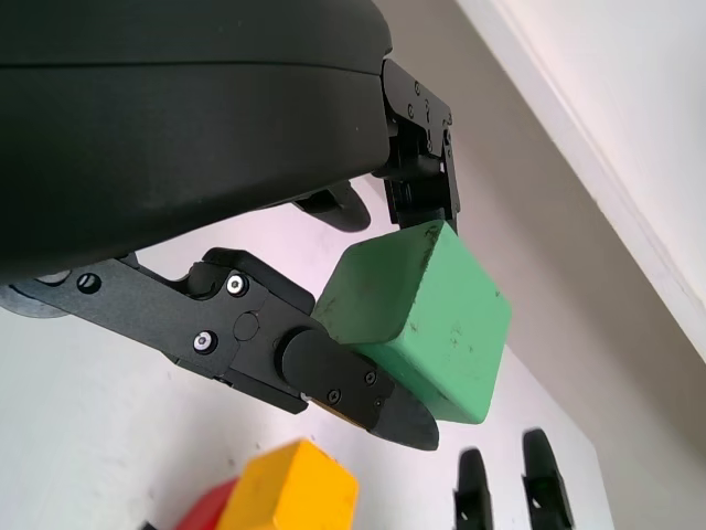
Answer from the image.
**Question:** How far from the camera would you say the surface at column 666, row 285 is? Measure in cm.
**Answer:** 57.0 cm

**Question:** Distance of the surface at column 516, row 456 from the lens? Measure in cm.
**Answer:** 60.6 cm

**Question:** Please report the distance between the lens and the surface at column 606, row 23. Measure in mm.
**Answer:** 445 mm

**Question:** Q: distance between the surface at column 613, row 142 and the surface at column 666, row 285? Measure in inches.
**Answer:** 8.1 in

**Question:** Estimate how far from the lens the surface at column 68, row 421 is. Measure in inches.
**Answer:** 9.2 in

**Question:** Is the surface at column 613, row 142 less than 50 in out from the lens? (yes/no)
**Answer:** yes

